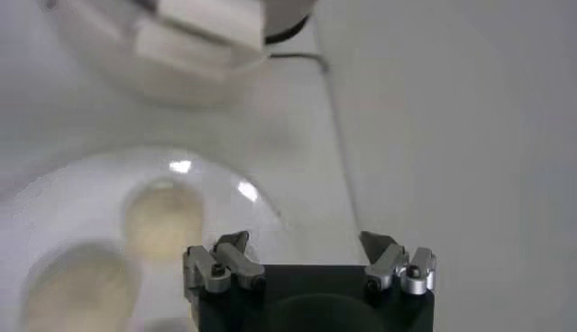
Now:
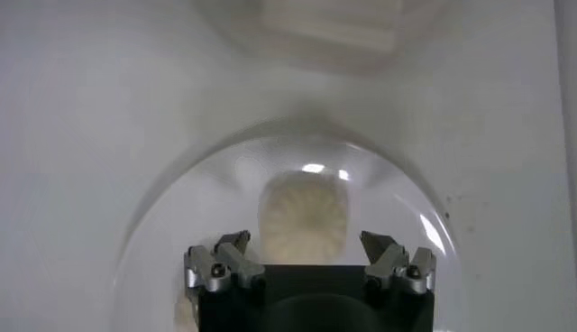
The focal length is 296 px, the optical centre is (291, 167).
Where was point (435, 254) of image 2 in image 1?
[270, 242]
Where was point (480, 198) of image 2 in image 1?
[301, 205]
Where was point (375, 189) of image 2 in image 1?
[226, 192]
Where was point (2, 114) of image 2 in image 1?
out of view
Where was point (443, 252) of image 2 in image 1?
[275, 239]
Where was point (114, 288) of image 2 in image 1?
out of view
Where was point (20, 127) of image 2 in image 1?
out of view
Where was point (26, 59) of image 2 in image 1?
out of view
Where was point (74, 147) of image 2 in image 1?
out of view
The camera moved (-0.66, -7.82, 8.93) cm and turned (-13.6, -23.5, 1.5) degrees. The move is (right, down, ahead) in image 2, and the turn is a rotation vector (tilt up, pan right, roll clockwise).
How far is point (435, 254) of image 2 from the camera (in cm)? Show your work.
In image 1: (270, 242)
Lens distortion: small
Corrected for the turn = (270, 242) rotated by (13.6, 23.5, -1.5) degrees = (396, 170)
Disparity in y = 170 - 254 = -84 px
Pixels from centre = 170 - 167 = 3 px
Depth = (focal length * move down - pixels from centre * move ahead) / disparity = (296 * (-7.82) - 3 * 8.93) / (-84) = (-2314.72 - 26.79) / (-84) = -2341.51 / (-84) = 27.9 cm
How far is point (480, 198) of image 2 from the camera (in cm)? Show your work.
In image 1: (301, 205)
Lens distortion: small
Corrected for the turn = (301, 205) rotated by (13.6, 23.5, -1.5) degrees = (432, 132)
Disparity in y = 132 - 198 = -66 px
Pixels from centre = 132 - 167 = -35 px
Depth = (focal length * move down - pixels from centre * move ahead) / disparity = (296 * (-7.82) - (-35) * 8.93) / (-66) = (-2314.72 - (-312.55)) / (-66) = -2002.17 / (-66) = 30.3 cm
